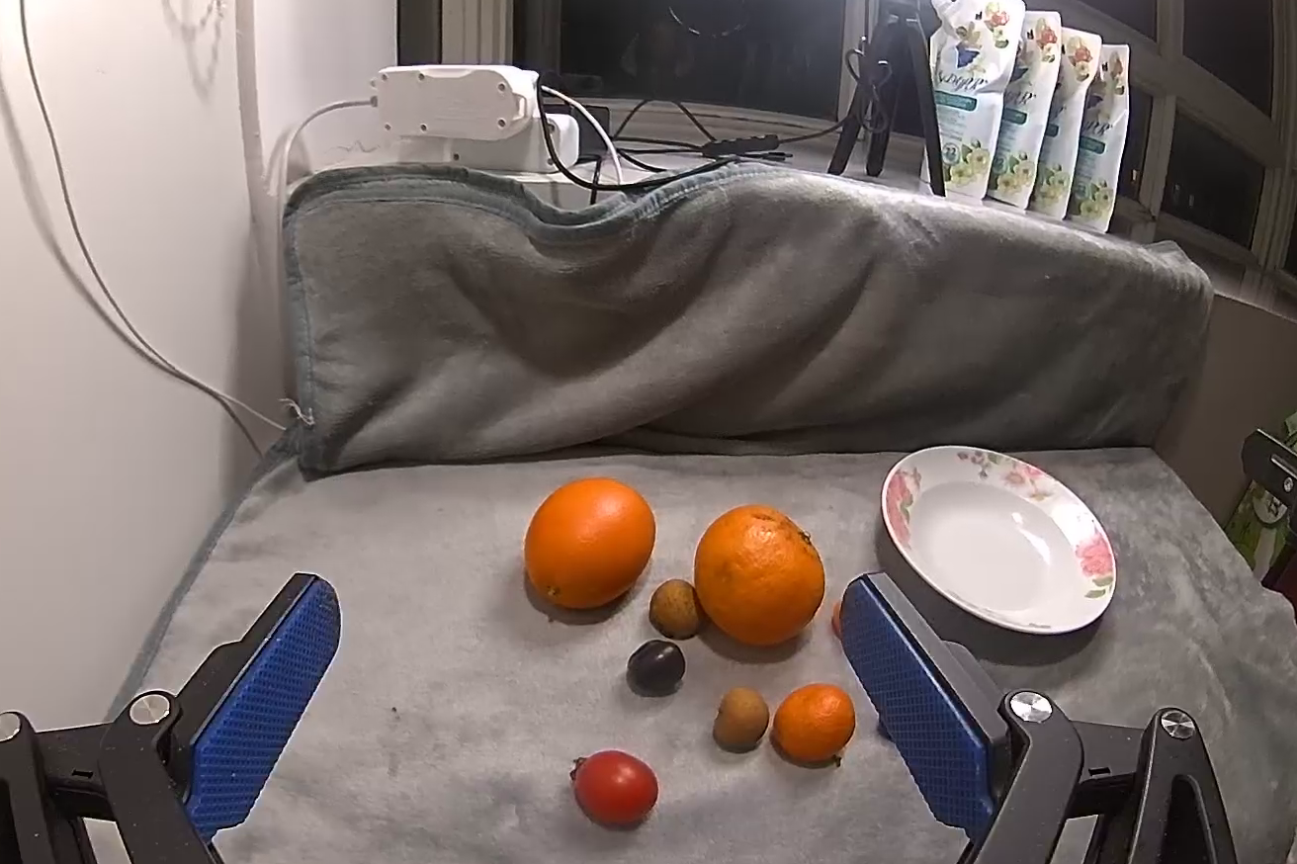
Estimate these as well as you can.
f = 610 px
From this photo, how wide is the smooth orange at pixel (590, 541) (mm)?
68 millimeters.
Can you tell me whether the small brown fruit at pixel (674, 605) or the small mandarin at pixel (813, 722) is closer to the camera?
The small mandarin.
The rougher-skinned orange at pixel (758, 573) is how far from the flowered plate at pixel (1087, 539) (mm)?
266 millimeters.
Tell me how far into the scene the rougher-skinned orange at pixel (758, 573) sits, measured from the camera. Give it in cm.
26.8 centimeters.
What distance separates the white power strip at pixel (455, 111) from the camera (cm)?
37.4 centimeters.
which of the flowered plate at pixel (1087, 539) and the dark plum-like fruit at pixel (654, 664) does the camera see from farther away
The flowered plate.
